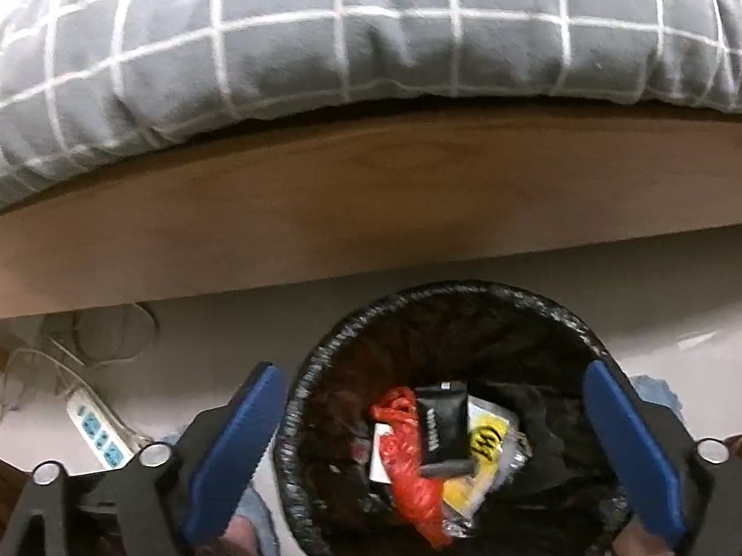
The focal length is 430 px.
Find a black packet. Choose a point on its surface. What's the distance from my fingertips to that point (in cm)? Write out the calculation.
Where the fingertips would meet: at (431, 369), depth ≈ 13.1 cm
Black packet: at (442, 427), depth ≈ 43.2 cm
Ahead = object depth − fingertip depth = 43.2 − 13.1 = 30.1 cm
Right of the fingertips ≈ 1.1 cm
Down from the fingertips ≈ 14.5 cm
Distance = √(ahead² + right² + down²) = √(30.1² + 1.1² + 14.5²) = 33.4 cm
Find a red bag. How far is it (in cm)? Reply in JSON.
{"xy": [409, 465], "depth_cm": 41.3}
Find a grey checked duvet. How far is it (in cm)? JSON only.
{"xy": [407, 0], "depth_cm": 14.6}
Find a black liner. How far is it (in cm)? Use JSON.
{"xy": [451, 296], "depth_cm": 35.3}
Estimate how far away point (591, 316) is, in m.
0.608
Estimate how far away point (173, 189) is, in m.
0.216
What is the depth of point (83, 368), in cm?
52.0
